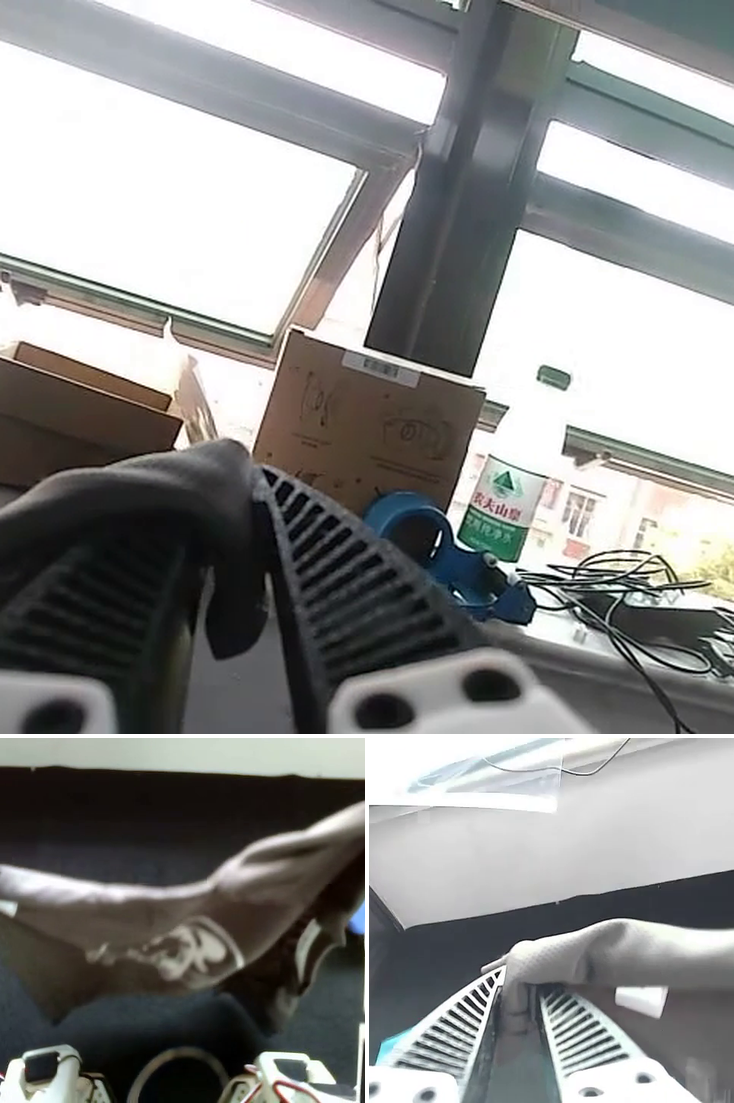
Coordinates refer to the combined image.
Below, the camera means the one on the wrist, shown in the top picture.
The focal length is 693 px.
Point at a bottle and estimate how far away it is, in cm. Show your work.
Pixel: (502, 513)
Opposite edges: (486, 548), (557, 370)
Span in pixels = sqrt((557 - 486)^2 + (548 - 370)^2) = 192 px
Actual span: about 15.5 cm
Distance from the camera = focal length * actual span / span in pixels = 693 * 15.5 / 192 = 55.9 cm
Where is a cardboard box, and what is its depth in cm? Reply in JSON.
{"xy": [377, 419], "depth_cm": 56.9}
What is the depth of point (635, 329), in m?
0.996
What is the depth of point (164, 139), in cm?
82.9
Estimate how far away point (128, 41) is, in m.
0.651
